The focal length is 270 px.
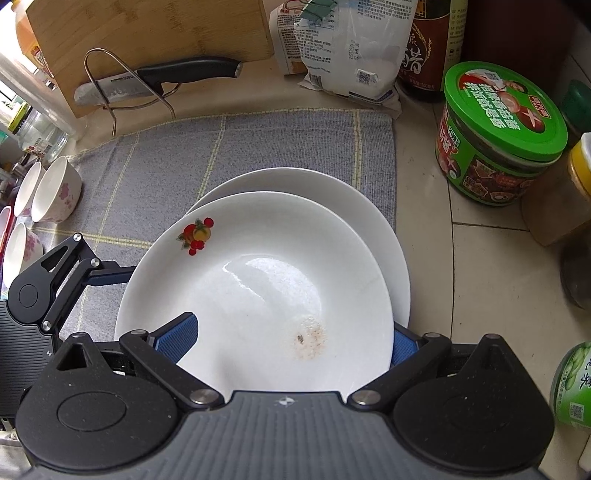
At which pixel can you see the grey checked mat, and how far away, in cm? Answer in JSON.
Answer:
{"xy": [221, 147], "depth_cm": 26.3}

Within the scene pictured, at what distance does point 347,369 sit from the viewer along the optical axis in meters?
0.119

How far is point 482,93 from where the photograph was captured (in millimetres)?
126

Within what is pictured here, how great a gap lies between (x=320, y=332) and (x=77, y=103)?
1.528 ft

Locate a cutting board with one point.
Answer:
(147, 33)

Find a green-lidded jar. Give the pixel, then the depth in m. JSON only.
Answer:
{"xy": [499, 137], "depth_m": 0.113}

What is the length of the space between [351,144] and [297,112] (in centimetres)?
6.9

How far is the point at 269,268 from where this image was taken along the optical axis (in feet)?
0.532

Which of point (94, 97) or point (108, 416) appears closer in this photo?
point (108, 416)

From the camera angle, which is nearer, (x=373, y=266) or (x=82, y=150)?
(x=373, y=266)

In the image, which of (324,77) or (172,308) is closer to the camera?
(172,308)

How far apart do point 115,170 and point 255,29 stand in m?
0.253

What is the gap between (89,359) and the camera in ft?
0.213

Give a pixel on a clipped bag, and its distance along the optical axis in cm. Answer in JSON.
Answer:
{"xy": [343, 47], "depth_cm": 18.5}

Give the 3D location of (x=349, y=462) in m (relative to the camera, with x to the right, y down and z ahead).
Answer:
(0.011, 0.038, 0.038)

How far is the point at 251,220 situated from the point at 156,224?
0.148 meters

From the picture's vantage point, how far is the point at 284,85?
27.1 cm

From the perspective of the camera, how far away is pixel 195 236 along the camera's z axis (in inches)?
6.72

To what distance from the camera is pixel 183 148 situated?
28.0cm

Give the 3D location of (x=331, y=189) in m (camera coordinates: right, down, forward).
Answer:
(0.027, -0.038, 0.158)

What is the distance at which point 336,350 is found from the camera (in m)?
0.130

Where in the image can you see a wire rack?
(125, 69)
